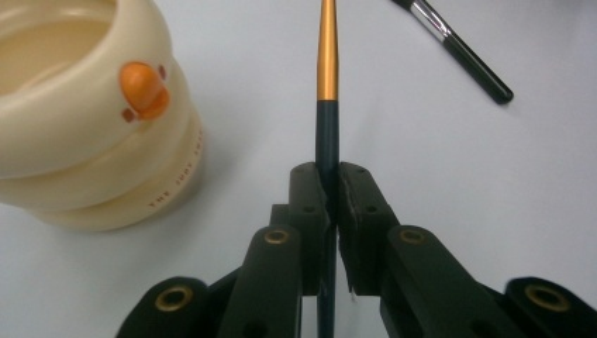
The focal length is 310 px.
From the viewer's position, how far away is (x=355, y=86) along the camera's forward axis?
234 millimetres

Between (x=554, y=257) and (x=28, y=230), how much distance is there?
306mm

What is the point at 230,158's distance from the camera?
0.646 ft

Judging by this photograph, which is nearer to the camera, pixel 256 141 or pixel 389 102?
pixel 256 141

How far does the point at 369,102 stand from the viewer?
228mm

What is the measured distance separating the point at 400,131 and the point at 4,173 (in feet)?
0.686

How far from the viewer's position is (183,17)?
0.830 feet

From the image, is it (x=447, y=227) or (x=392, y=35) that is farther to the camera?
(x=392, y=35)

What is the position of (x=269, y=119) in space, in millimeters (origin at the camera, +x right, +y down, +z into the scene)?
(-20, -35, 214)

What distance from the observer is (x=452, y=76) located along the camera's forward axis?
9.74 inches

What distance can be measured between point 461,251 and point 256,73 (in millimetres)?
184

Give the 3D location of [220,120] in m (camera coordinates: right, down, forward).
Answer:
(-0.054, -0.033, 0.210)

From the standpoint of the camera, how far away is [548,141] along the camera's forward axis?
225 millimetres

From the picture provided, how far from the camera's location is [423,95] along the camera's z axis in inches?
9.28

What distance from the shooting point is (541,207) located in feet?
0.655

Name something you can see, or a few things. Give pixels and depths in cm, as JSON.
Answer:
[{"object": "thin orange-and-dark brush", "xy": [328, 90], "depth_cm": 9.1}]

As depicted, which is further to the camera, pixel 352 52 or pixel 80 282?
pixel 352 52

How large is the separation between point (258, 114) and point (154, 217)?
94 millimetres
